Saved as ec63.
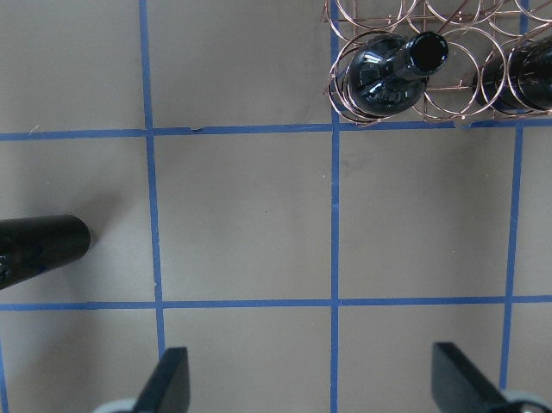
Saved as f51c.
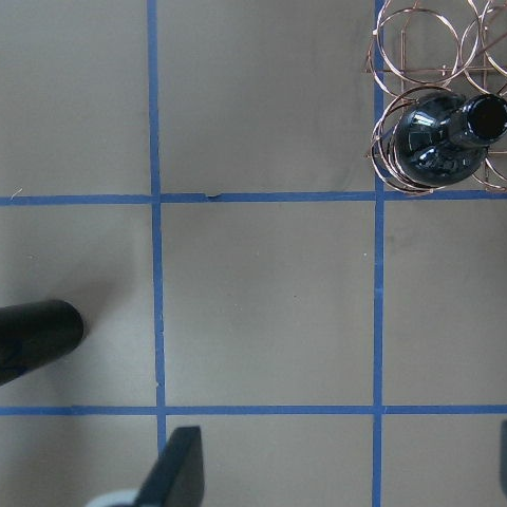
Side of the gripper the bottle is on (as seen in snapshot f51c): right
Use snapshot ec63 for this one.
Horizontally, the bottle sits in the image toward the right.
